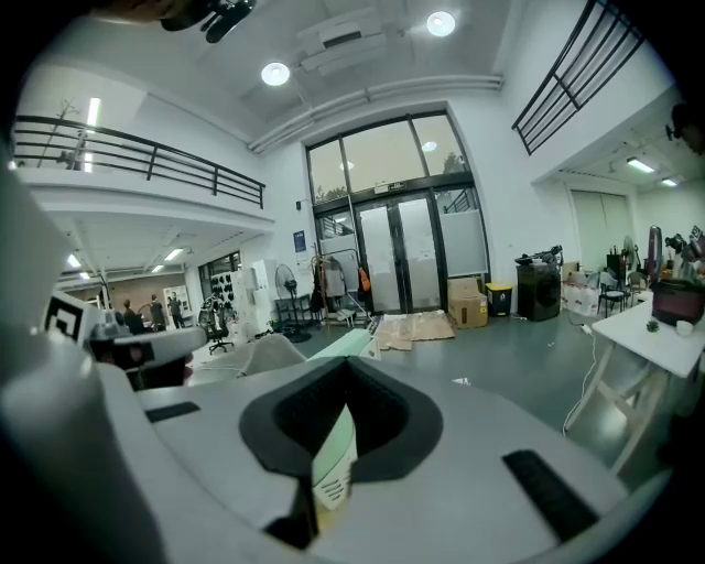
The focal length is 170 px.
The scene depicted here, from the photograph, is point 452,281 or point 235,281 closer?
point 452,281

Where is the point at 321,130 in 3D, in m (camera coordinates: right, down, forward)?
(-0.697, -3.379, 3.023)

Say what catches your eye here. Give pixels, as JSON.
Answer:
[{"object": "holder", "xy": [334, 464]}]

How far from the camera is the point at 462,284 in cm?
245.6

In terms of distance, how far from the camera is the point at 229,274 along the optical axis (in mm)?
4772

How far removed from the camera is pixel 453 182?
264.1 centimetres

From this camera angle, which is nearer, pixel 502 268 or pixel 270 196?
pixel 502 268

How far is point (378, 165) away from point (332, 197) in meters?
1.214

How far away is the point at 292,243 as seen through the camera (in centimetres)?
352.4

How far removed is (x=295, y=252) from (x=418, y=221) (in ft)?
8.529

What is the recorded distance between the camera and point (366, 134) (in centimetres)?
309.9

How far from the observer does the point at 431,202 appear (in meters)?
2.839

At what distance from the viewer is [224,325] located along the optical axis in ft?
11.059

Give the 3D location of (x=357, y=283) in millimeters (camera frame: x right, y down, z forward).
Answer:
(117, 105, 3370)

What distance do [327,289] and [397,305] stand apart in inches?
55.55

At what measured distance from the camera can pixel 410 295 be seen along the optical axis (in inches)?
123.53

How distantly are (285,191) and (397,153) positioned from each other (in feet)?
8.542

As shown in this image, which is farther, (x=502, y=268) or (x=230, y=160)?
(x=230, y=160)
